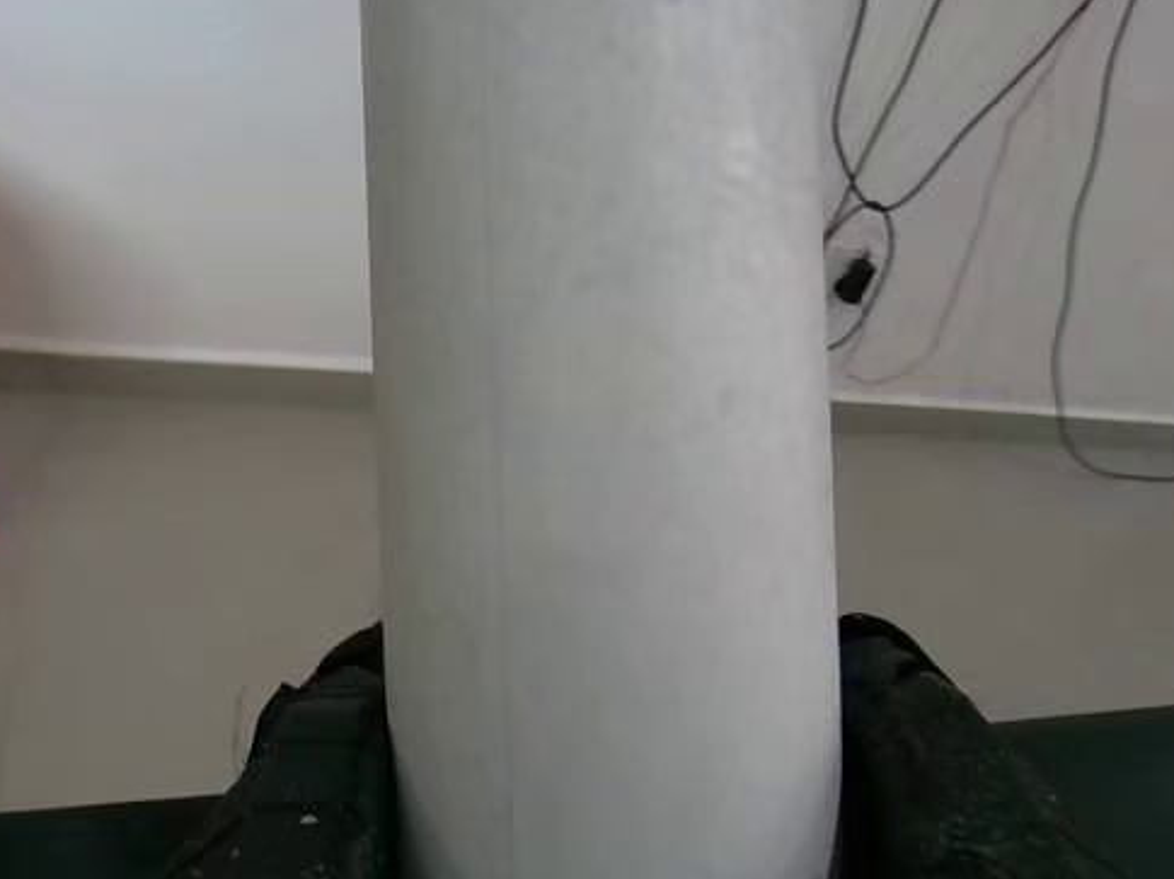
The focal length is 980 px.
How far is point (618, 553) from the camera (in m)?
0.07
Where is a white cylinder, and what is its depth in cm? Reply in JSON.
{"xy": [596, 180], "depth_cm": 6.3}
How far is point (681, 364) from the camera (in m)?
0.07
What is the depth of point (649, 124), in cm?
6.3
